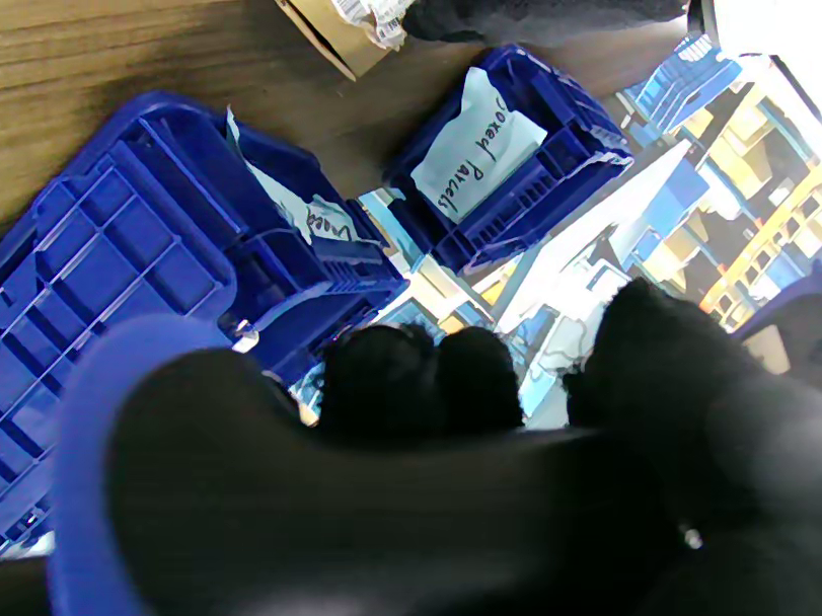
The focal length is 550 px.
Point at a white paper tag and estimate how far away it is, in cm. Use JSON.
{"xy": [484, 143], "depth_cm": 54.2}
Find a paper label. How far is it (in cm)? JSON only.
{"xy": [317, 217], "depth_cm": 40.1}
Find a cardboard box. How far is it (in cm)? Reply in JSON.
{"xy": [341, 40], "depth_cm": 30.6}
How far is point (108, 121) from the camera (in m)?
0.287
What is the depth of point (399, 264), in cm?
69.5
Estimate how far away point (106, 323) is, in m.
0.280
